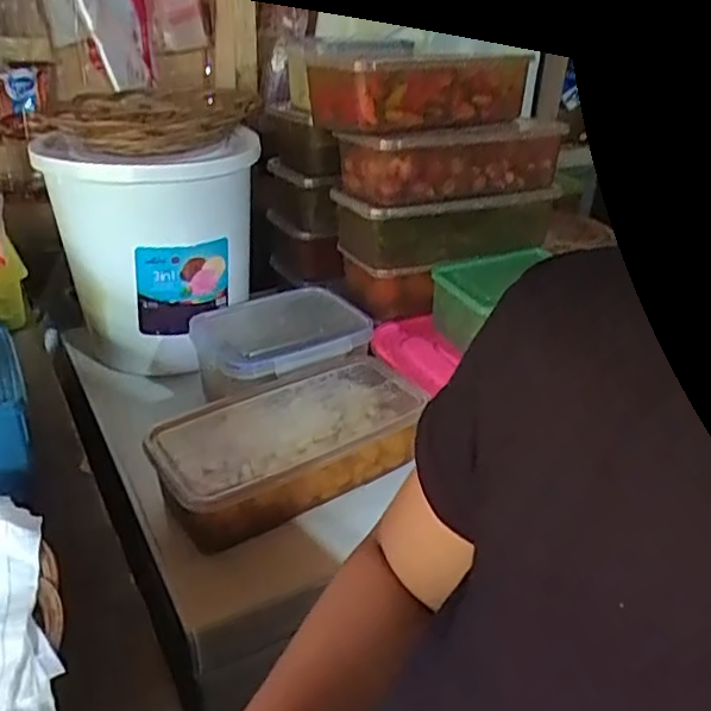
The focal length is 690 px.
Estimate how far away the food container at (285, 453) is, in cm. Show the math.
Opposite edges: (164, 500), (424, 395)
Actual span ≈ 26.5 cm
Span in the image = √((424 - 164)² + (500 - 395)²) = 280 px
Distance = focal length · actual span / span in the image = 690 · 26.5 / 280 = 65.3 cm
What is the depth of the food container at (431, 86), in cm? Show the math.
Opposite edges: (306, 83), (525, 86)
Actual span ≈ 23.5 cm
Span in the image = √((525 - 306)² + (86 - 83)²) = 219 px
Distance = focal length · actual span / span in the image = 690 · 23.5 / 219 = 74.0 cm
